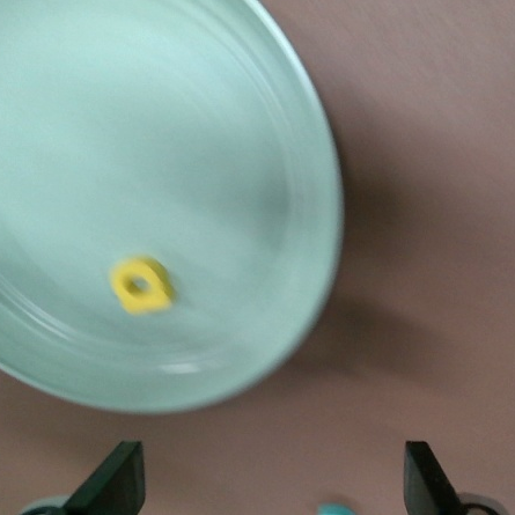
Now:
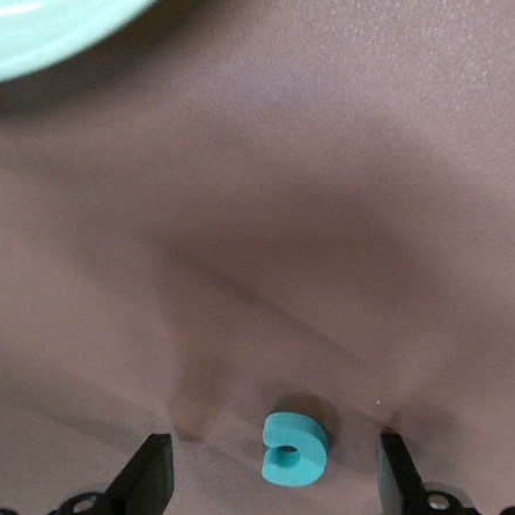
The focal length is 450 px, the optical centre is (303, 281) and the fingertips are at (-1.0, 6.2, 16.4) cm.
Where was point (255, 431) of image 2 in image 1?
[312, 514]
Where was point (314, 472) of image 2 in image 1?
out of view
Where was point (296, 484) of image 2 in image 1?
out of view
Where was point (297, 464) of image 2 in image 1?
out of view
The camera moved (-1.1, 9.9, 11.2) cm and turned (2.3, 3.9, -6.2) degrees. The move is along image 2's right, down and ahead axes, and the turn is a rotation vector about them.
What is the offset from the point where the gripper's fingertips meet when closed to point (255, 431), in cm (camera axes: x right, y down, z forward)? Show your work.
In image 1: (312, 514)
Lens distortion: small
With the camera's turn undone = (312, 514) rotated by (-2.3, -3.9, 6.2) degrees = (254, 536)
Disparity in y = 536 - 431 = 105 px
Pixels from centre = 536 - 281 = 255 px
Depth = (focal length * move down - pixels from centre * move ahead) / disparity = (450 * 9.9 - 255 * 11.2) / 105 = (4455 - 2856) / 105 = 1599 / 105 = 15.2 cm
Right of the camera = (x - centre x) * depth / focal length = (255 - 303) * 15.2 / 450 = -1.6 cm
Down from the camera = (y - centre y) * depth / focal length = (431 - 281) * 15.2 / 450 = 5.1 cm
From the fingertips = (right, down, depth) - fingertips = (-1.6, 5.1, 15.2) - (-1.0, 6.2, 16.4) = (-0.6, -1.1, -1.2) cm
Between the fingers? maybe
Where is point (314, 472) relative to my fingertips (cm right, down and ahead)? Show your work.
In image 1: out of view, so can't triangulate
Depth by eye ≈ 14.7 cm
Right of the camera = (x - centre x) * depth / focal length = (314 - 303) * 14.7 / 450 = 0.4 cm
Down from the camera = (y - centre y) * depth / focal length = (472 - 281) * 14.7 / 450 = 6.2 cm
From the fingertips = (right, down, depth) - fingertips = (0.4, 6.2, 14.7) - (-1.0, 6.2, 16.4) = (1.4, 0.0, -1.7) cm
Between the fingers? yes
